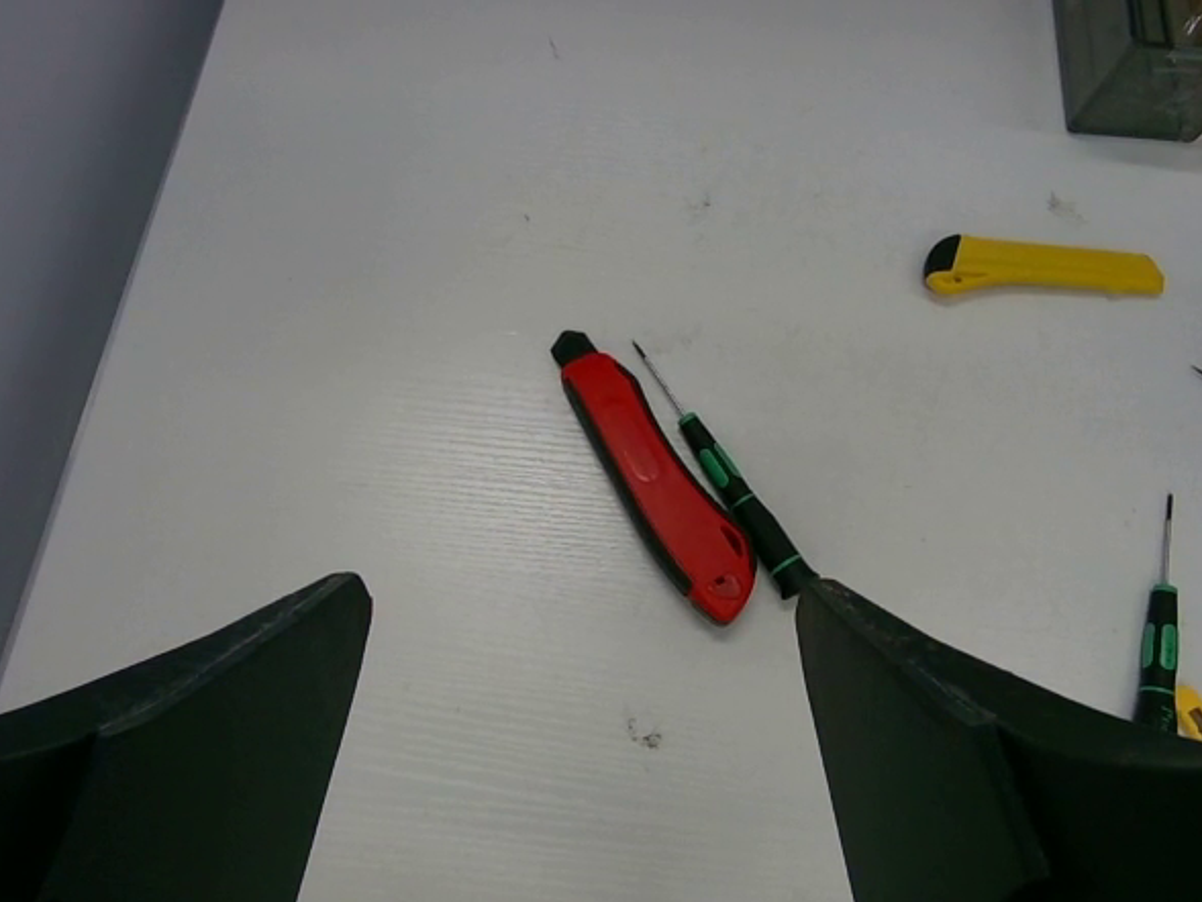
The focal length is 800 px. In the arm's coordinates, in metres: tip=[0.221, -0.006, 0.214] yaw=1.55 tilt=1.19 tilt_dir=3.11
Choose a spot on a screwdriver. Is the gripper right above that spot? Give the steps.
Screwdriver: pixel (731, 480)
Going straight down, the gripper lands at: (584, 685)
Offset right in the picture ~ 0.064 m
Offset up in the picture ~ 0.088 m
Picture right, in the arm's axes = (cos(yaw), sin(yaw)) = (cos(1.55), sin(1.55)) = (0.021, 1.000)
Picture up, in the arm's axes = (-sin(yaw), cos(yaw)) = (-1.000, 0.021)
Move = offset right * picture right + offset up * picture up = 0.064 * (0.021, 1.000) + 0.088 * (-1.000, 0.021) = (-0.087, 0.066) m
New position = tip + move = (0.221, -0.006) + (-0.087, 0.066) = (0.134, 0.060) m
Distance to move = sqrt((-0.087)**2 + 0.066**2) = 0.109 m
Lined up (within 0.02 m)? 0.109 >= 0.02, so no
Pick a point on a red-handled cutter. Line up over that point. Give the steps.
Red-handled cutter: pixel (656, 484)
Going straight down, the gripper lands at: (584, 685)
Offset right in the picture ~ 0.029 m
Offset up in the picture ~ 0.083 m
Picture right, in the arm's axes = (cos(yaw), sin(yaw)) = (cos(1.55), sin(1.55)) = (0.021, 1.000)
Picture up, in the arm's axes = (-sin(yaw), cos(yaw)) = (-1.000, 0.021)
Move = offset right * picture right + offset up * picture up = 0.029 * (0.021, 1.000) + 0.083 * (-1.000, 0.021) = (-0.082, 0.031) m
New position = tip + move = (0.221, -0.006) + (-0.082, 0.031) = (0.139, 0.025) m
Distance to move = sqrt((-0.082)**2 + 0.031**2) = 0.088 m
Lined up before moving (within 0.02 m)? 0.088 >= 0.02, so no
